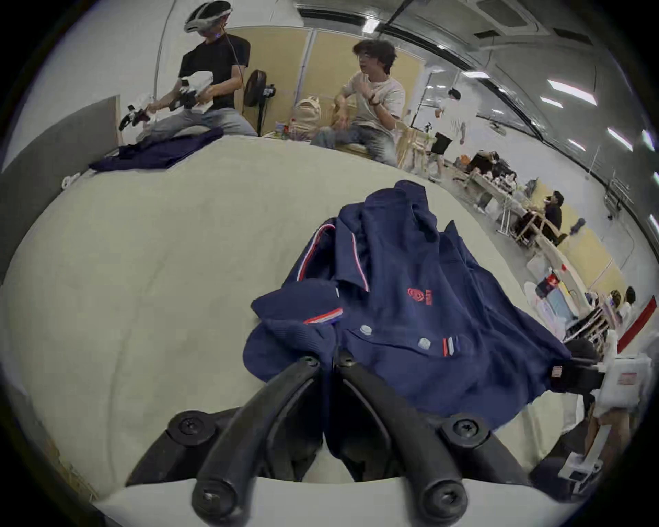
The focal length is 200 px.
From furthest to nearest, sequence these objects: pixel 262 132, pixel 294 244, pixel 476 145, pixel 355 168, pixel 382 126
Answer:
pixel 476 145 > pixel 262 132 > pixel 382 126 > pixel 355 168 > pixel 294 244

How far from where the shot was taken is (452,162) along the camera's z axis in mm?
5970

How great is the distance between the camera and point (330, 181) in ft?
1.652

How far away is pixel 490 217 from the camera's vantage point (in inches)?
102.95

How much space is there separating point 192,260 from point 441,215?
661 mm

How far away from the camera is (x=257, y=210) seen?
33.9 cm

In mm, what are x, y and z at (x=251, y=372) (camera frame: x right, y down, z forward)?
(-75, 104, 159)

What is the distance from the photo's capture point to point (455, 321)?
0.751ft

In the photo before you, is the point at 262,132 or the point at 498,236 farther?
the point at 498,236

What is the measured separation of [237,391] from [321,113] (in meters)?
1.846

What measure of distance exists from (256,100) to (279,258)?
167.0cm

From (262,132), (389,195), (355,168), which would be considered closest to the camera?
(389,195)

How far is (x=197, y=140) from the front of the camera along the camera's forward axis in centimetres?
58.3

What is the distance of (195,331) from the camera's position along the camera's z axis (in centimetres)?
17.3

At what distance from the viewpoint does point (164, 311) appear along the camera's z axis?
174 millimetres

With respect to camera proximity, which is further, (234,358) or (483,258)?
(483,258)

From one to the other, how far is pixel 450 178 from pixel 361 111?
3.859 metres

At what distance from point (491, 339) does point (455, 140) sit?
8.281 metres

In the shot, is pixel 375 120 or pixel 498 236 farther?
pixel 498 236

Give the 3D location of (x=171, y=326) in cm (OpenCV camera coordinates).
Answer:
(-17.9, 7.0, 16.6)

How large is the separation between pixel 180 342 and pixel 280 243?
0.198 meters

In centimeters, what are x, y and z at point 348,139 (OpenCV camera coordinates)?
(12.5, -81.1, 109.2)

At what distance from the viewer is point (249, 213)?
32.8 centimetres
